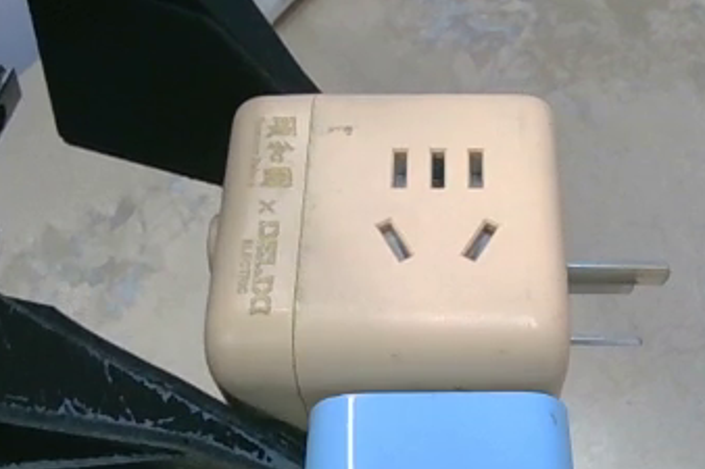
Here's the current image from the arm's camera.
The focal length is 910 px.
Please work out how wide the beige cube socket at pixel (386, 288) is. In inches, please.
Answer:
2.2
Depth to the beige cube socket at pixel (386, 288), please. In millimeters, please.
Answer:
141
